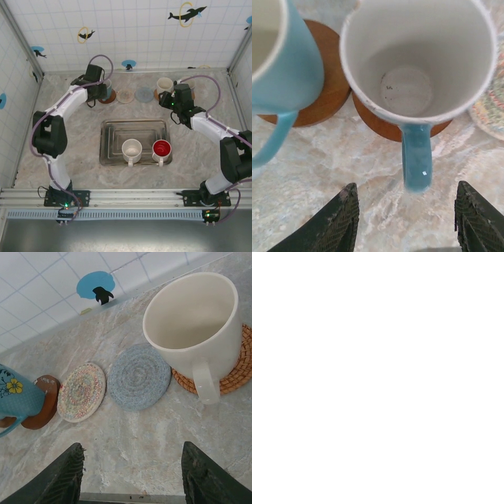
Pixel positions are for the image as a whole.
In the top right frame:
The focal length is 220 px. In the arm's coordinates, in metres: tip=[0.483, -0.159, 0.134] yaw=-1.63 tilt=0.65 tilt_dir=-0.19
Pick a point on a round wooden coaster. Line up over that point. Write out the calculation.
Round wooden coaster: pixel (376, 127)
Spot straight below the gripper: (394, 172)
Error right in the image ≈ -0.018 m
Error up in the image ≈ 0.043 m
Image right, in the arm's axes = (cos(yaw), sin(yaw)) = (cos(-1.63), sin(-1.63)) = (-0.059, -0.998)
Image up, in the arm's axes = (-sin(yaw), cos(yaw)) = (0.998, -0.059)
Move = error right × image right + error up × image up = -0.018 × (-0.059, -0.998) + 0.043 × (0.998, -0.059) = (0.044, 0.015) m
New position = tip + move = (0.483, -0.159) + (0.044, 0.015) = (0.527, -0.144) m
Length of the move = √(0.044² + 0.015²) = 0.046 m
Lined up before the move (within 0.02 m)? 0.046 ≥ 0.02, so no
